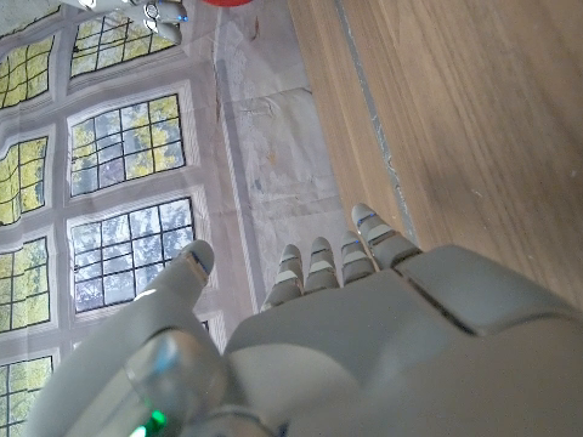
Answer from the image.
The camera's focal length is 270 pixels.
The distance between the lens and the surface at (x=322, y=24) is 39.1 centimeters.
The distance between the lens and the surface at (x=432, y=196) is 20.9 centimeters.
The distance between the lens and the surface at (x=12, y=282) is 55.6 centimeters.
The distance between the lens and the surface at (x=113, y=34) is 63.0 centimeters.
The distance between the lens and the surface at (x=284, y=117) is 56.1 centimeters.
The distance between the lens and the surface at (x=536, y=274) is 13.6 centimeters.
